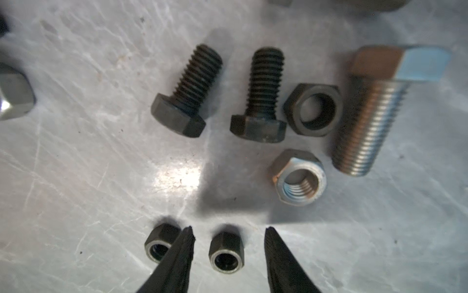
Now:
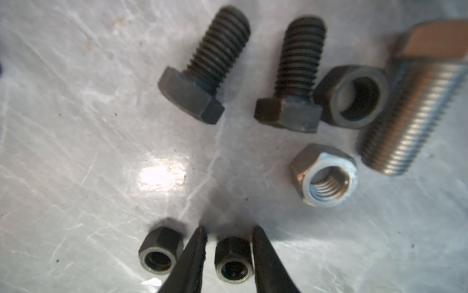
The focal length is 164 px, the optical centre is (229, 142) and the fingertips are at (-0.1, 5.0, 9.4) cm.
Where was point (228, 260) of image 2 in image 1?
[220, 252]
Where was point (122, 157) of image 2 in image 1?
[129, 165]
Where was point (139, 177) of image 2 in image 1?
[143, 181]
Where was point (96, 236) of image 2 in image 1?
[111, 232]
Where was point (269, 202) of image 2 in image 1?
[254, 201]
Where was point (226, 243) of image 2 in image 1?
[219, 238]
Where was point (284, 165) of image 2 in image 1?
[264, 169]
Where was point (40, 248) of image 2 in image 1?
[67, 242]
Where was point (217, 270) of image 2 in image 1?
[211, 262]
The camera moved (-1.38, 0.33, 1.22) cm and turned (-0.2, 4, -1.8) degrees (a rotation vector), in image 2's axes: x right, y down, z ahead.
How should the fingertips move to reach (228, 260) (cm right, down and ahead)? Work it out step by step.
Match in image 1: (220, 252)
Lens distortion: small
With the camera's turn undone = (220, 252) rotated by (0.2, -4, 1.8) degrees = (205, 251)
Parallax in x = 205 - 228 = -23 px
Pixels from centre = 205 - 229 = -24 px
Depth = (focal length * move right - pixels from centre * move ahead) / parallax = (164 * (-1.38) - (-24) * 1.22) / (-23) = (-226.32 - (-29.28)) / (-23) = -197.04 / (-23) = 8.6 cm
Right of the camera: about 0.0 cm
Down from the camera: about 5.8 cm
Offset = (right, down, depth) - fingertips = (0.0, 5.8, 8.6) - (-0.1, 5.0, 9.4) = (0.1, 0.8, -0.8) cm
Is that point where the fingertips would close? yes
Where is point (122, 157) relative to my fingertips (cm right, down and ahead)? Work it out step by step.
Match in image 1: (129, 165)
Lens distortion: small
With the camera's turn undone = (129, 165) rotated by (0.2, -4, 1.8) degrees = (112, 162)
Parallax in x = 112 - 122 = -10 px
Pixels from centre = 112 - 229 = -117 px
Depth = (focal length * move right - pixels from centre * move ahead) / parallax = (164 * (-1.38) - (-117) * 1.22) / (-10) = (-226.32 - (-142.74)) / (-10) = -83.58 / (-10) = 8.4 cm
Right of the camera = (x - centre x) * depth / focal length = (122 - 229) * 8.4 / 164 = -5.5 cm
Down from the camera = (y - centre y) * depth / focal length = (157 - 142) * 8.4 / 164 = 0.8 cm
Offset = (right, down, depth) - fingertips = (-5.5, 0.8, 8.4) - (-0.1, 5.0, 9.4) = (-5.4, -4.2, -1.0) cm
Is that point where the fingertips would close? no
